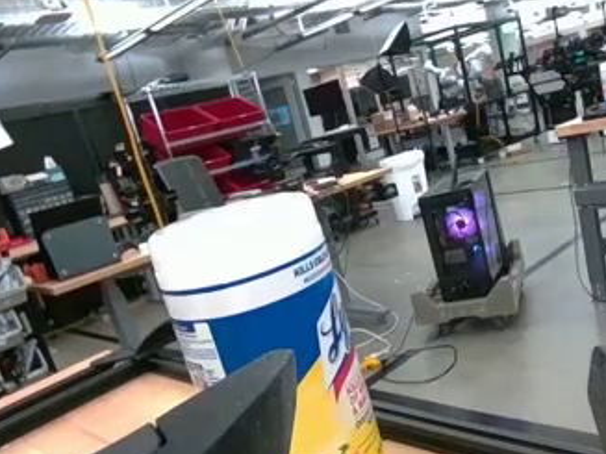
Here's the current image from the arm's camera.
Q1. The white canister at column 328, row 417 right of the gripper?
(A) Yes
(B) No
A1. (B)

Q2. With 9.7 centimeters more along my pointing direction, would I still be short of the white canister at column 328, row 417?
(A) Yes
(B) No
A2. (A)

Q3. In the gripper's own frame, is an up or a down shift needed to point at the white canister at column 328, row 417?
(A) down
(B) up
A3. (A)

